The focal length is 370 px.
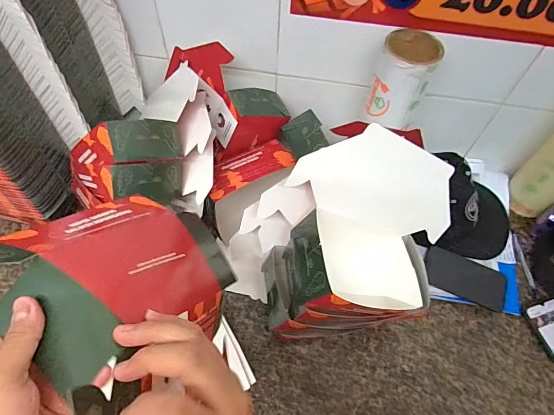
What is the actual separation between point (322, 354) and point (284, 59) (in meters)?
0.508

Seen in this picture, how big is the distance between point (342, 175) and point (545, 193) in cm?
46.0

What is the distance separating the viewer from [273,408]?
55.7 centimetres

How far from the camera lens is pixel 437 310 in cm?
64.5

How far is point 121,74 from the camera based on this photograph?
0.695 m

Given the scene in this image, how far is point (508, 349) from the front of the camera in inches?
24.30

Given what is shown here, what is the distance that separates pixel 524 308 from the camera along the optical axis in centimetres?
64.9

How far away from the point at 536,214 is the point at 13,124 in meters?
0.906

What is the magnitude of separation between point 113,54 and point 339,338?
2.086 ft

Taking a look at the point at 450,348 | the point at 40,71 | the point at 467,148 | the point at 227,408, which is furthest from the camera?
the point at 467,148

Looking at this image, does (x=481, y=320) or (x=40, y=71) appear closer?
(x=40, y=71)

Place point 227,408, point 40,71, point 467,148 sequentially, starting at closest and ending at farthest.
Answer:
point 227,408
point 40,71
point 467,148

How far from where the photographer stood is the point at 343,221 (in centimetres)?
53.6

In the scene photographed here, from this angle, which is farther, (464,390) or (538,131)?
(538,131)

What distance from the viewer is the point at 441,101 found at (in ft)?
2.155

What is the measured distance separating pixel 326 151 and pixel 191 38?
1.219 feet

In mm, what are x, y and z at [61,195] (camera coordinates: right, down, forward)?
(-386, -22, 658)

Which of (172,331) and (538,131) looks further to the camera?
(538,131)

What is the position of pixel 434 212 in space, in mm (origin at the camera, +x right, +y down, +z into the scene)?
(238, 7, 556)

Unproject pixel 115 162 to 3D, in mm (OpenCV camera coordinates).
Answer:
(-226, -64, 515)

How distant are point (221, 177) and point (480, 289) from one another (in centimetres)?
49.8

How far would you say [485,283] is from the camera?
25.96 inches

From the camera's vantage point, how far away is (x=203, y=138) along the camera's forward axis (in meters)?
0.568
